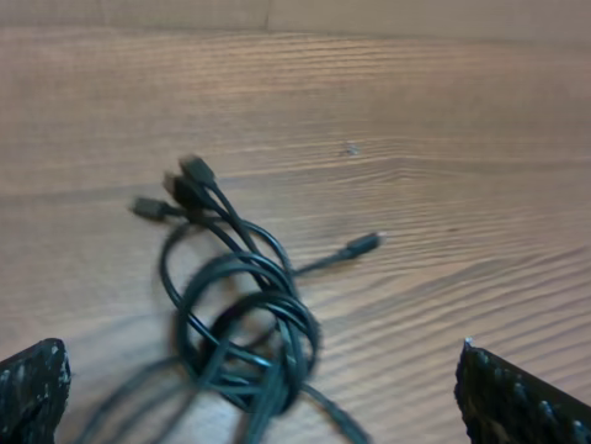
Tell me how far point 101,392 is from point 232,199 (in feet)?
0.494

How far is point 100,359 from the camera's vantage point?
0.735 ft

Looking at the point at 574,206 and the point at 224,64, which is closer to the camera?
the point at 224,64

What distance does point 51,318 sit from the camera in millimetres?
226

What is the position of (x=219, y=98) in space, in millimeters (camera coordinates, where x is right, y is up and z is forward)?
(-65, 105, 336)

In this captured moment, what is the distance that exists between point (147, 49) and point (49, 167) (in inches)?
5.47

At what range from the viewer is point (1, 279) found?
0.228 metres

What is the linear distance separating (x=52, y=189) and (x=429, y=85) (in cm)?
35.7

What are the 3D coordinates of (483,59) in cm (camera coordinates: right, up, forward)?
(20.9, 18.1, 46.0)

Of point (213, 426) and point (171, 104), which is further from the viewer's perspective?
point (171, 104)

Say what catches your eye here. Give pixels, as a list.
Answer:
- cables (243, 307)

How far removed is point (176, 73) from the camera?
0.336m

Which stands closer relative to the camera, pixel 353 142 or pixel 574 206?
pixel 353 142

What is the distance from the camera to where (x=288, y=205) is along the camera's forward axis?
30.6 centimetres

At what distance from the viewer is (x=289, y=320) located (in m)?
0.210

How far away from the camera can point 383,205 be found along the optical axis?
0.330 meters

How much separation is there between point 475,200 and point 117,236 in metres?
0.294

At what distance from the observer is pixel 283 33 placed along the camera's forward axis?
0.394m
